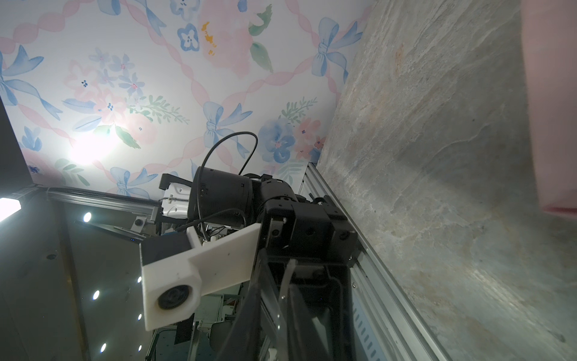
Tell me how far into the scene the veined table near (x=437, y=156) sits, measured from the camera. -> 28.3 cm
What is the distance between the veined table near (x=437, y=156) and the spot at (x=465, y=96), measured point to point? -> 7.6 cm
Which is nearest the camera out of the spot at (x=268, y=241) and the spot at (x=443, y=186)? -> the spot at (x=268, y=241)
Estimate the camera's range to the spot at (x=434, y=137). -> 29.2 cm
The spot at (x=443, y=186) and the spot at (x=89, y=61): distance? -> 83.0 cm
Is the spot at (x=465, y=96) or the spot at (x=89, y=61) the nearer one? -> the spot at (x=465, y=96)
